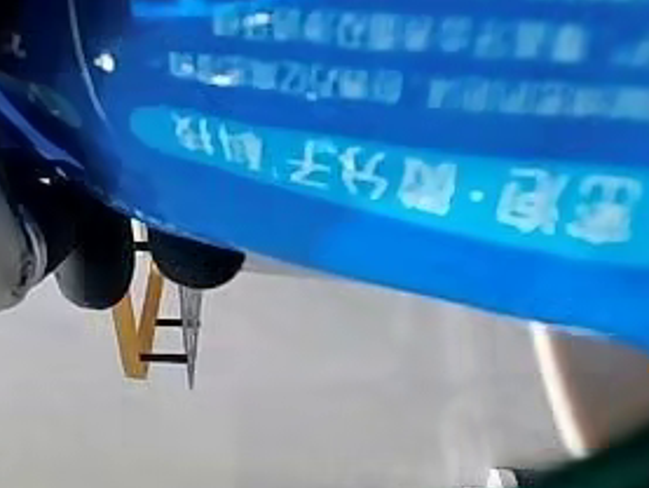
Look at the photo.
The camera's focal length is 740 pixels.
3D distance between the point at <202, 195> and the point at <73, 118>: 17 millimetres
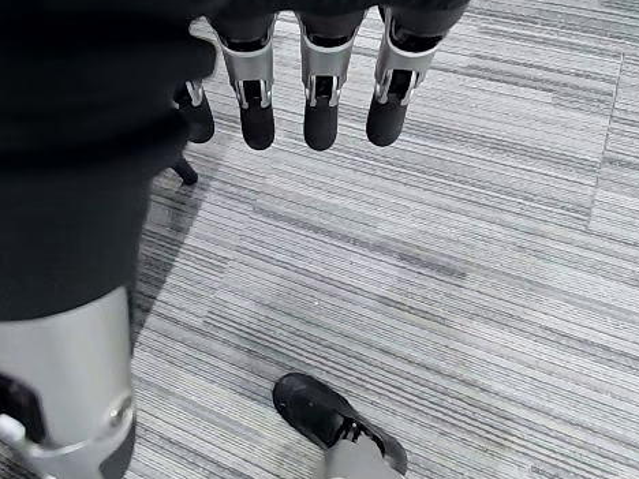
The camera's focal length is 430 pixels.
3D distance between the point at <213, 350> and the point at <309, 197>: 268 millimetres
